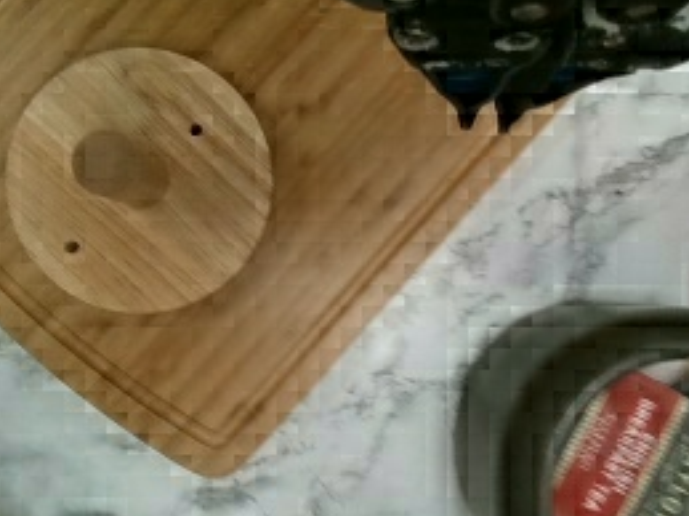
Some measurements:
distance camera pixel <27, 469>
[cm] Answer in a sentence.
Pixel <27, 469> sits about 47.7 cm away.
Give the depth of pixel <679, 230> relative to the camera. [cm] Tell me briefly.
Roughly 49.0 cm.
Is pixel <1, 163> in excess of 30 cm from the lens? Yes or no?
Yes.
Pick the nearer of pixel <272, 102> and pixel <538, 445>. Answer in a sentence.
Pixel <538, 445> is closest.
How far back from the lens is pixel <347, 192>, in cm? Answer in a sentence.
It's 46.8 cm away.
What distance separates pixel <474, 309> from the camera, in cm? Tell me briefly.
Maybe 48.5 cm.
